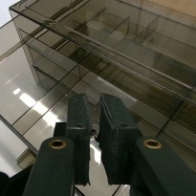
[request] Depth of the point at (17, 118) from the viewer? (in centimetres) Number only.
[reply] 22.7
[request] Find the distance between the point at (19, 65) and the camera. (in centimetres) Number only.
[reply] 27.5
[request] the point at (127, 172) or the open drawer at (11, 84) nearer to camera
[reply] point at (127, 172)
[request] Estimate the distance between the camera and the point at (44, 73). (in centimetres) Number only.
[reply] 22.2
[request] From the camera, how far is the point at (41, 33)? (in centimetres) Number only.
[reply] 17.3
